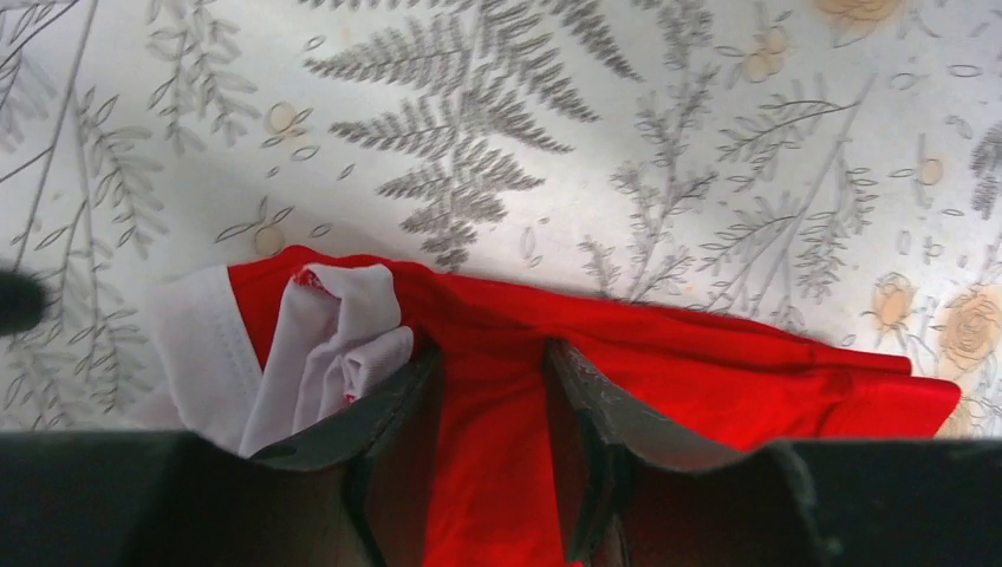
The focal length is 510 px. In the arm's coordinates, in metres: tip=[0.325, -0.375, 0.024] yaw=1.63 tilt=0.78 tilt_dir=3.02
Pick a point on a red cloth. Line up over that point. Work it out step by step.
Red cloth: pixel (753, 384)
Where the gripper would land: (495, 351)
Gap right in the picture ≈ 0.085 m
Gap up in the picture ≈ -0.014 m
Picture right, in the arm's axes = (cos(yaw), sin(yaw)) = (cos(1.63), sin(1.63)) = (-0.059, 0.998)
Picture up, in the arm's axes = (-sin(yaw), cos(yaw)) = (-0.998, -0.059)
Move = gap right · picture right + gap up · picture up = 0.085 · (-0.059, 0.998) + (-0.014) · (-0.998, -0.059) = (0.009, 0.086) m
Goal = tip + move = (0.325, -0.375) + (0.009, 0.086) = (0.334, -0.289) m
Distance to move = √(0.009² + 0.086²) = 0.086 m
Lined up already (within 0.02 m)? 0.086 ≥ 0.02, so no
